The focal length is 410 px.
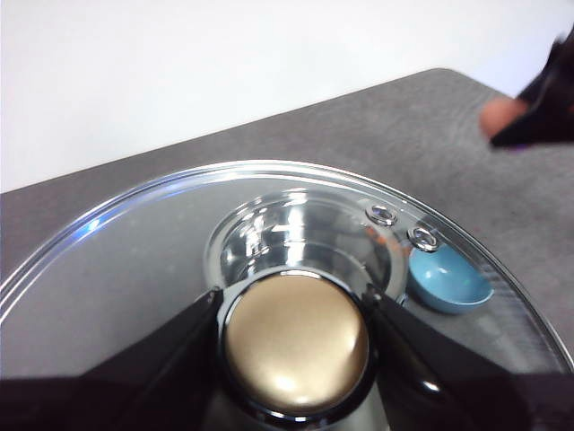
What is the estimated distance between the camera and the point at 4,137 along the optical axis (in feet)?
2.39

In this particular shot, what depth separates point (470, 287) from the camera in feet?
1.85

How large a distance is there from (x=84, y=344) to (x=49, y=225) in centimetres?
65.1

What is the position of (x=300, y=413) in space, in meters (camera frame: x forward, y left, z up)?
(0.092, -0.002, -0.044)

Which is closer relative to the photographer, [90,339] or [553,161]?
[90,339]

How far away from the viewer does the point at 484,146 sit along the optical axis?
2.891ft

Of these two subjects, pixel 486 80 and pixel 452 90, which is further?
pixel 486 80

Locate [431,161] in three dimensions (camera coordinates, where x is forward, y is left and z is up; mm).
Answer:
(844, -285, 114)

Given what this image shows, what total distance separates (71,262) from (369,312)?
0.425 feet

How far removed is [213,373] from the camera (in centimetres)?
11.1

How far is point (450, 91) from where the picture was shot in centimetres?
107.9

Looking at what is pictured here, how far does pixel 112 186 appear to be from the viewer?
31.26 inches

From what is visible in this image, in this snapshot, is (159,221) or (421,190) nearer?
(159,221)

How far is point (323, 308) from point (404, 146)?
0.83 m

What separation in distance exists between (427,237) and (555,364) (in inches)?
2.74

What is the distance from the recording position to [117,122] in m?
0.82

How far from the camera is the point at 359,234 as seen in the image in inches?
7.59
